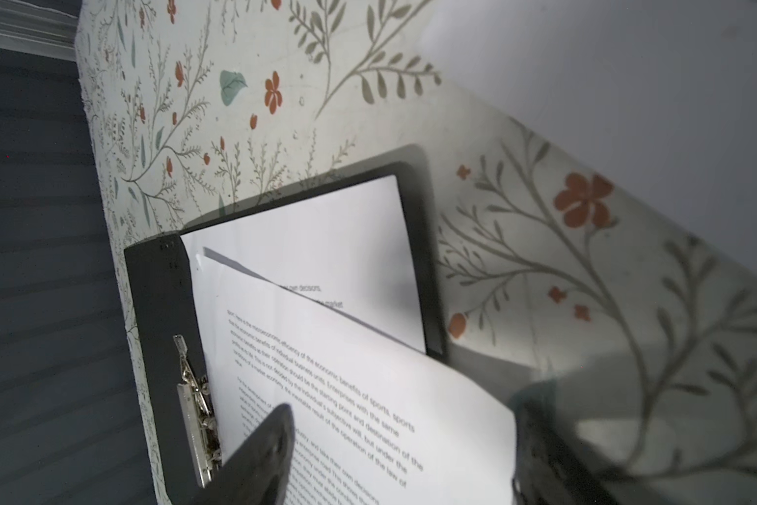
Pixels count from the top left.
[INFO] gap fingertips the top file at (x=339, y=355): 0.05 m
